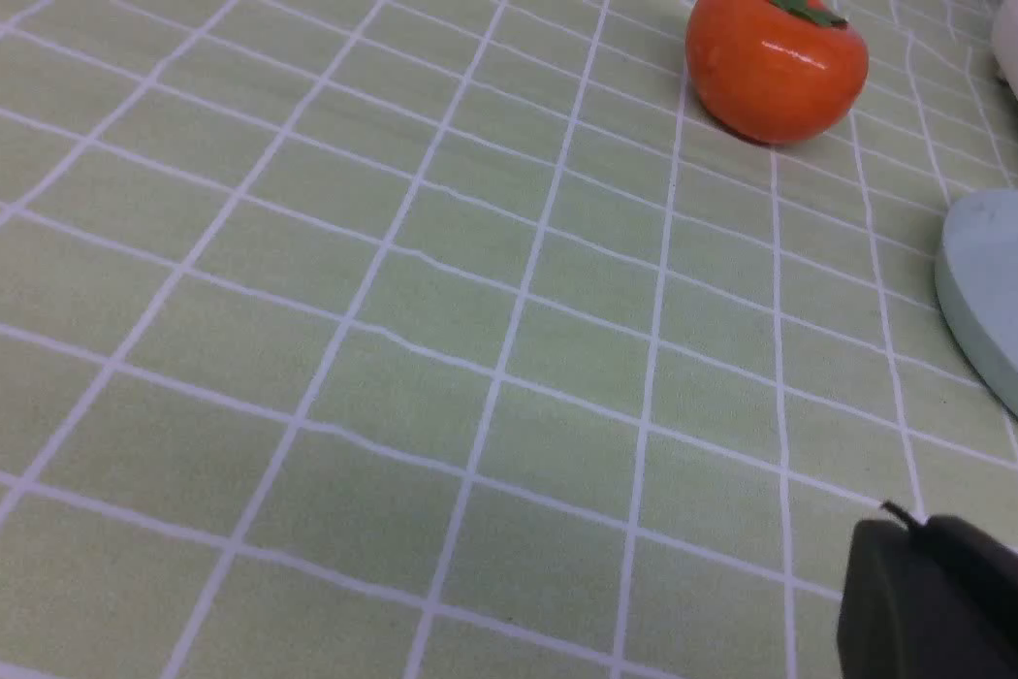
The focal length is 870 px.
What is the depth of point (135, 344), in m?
0.224
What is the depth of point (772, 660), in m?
0.225
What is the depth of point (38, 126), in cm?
26.4
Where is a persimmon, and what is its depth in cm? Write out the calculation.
Position in the image: (773, 69)
Opposite edges: (688, 72), (868, 72)
Apparent size = 868 - 688 = 180 px
Real size ≈ 7.8 cm
Distance from the camera = focal length * real size / apparent size = 870 * 7.8 / 180 = 37.7 cm
